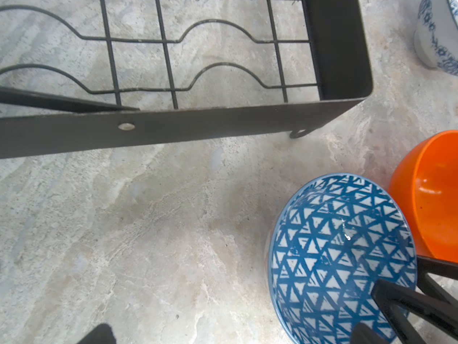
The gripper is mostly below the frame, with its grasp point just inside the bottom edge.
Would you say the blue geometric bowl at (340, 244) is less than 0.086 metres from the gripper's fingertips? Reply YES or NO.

NO.

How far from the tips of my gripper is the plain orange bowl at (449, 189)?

10.7 inches.

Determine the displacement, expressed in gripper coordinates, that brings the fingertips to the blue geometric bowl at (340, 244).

Right 3.8 inches; down 1.6 inches; forward 4.3 inches.

